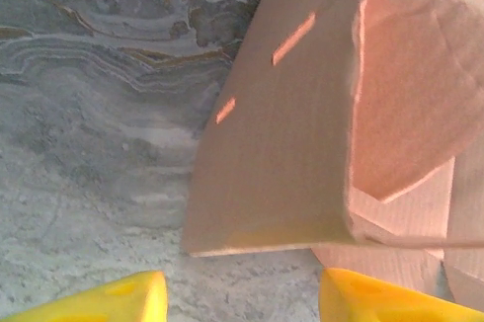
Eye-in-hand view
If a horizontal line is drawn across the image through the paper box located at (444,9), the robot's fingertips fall below it.
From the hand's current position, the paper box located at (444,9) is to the right.
